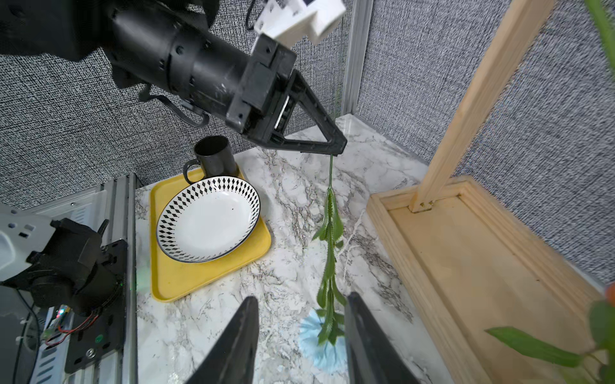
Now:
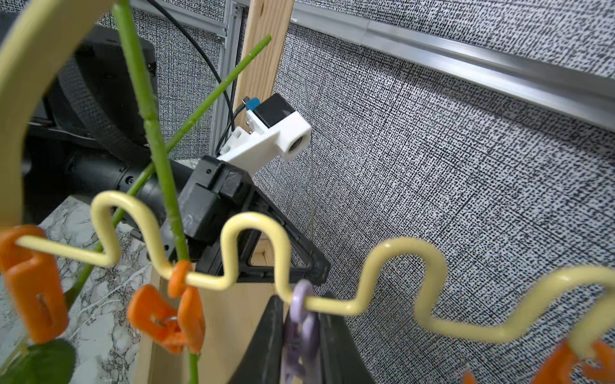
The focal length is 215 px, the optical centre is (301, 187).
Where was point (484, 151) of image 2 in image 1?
out of view
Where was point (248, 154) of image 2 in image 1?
moved
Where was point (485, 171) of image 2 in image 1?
out of view
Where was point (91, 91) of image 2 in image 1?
moved
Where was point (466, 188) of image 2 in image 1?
out of view
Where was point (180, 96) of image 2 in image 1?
[322, 56]
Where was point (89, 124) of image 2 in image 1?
moved
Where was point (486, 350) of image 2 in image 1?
out of view
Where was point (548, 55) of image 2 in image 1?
out of view
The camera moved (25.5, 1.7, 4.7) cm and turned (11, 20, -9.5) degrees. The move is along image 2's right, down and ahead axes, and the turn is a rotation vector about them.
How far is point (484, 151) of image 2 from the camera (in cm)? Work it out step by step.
Match in image 1: out of view, so can't triangulate
Estimated depth ≈ 25.1 cm
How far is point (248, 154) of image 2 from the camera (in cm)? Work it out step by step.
Match in image 1: it moved, so can't triangulate
Estimated depth ≈ 15.3 cm
